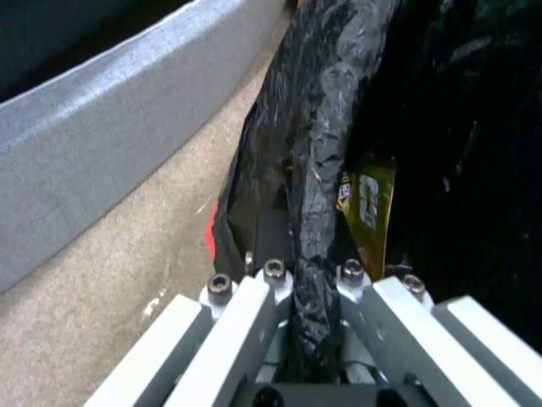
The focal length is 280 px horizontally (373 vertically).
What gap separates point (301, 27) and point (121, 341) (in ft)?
1.346

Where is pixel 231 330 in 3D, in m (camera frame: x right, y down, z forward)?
(-0.010, 0.025, 0.072)

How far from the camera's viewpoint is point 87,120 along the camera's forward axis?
1.186ft

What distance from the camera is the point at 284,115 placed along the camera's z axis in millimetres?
116

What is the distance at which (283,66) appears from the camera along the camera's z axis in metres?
0.121

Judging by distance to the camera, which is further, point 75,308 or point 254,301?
point 75,308

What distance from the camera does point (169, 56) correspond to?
414 mm

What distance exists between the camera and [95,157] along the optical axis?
39.8 centimetres

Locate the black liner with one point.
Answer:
[315,170]

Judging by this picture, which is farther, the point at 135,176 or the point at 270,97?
the point at 135,176

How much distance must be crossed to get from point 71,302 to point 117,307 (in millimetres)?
66

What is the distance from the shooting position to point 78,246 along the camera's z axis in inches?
17.50

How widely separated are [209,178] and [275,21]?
1.220 ft

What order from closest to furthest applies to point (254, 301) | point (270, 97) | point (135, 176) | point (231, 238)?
point (254, 301) → point (270, 97) → point (231, 238) → point (135, 176)

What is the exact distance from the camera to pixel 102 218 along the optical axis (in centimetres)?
47.0

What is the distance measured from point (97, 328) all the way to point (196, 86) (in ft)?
1.086

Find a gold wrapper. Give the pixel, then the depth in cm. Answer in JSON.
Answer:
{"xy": [366, 209], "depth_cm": 21.0}

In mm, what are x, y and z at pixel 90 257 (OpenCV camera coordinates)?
(-289, 65, 438)

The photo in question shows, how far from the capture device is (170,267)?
44.7 centimetres
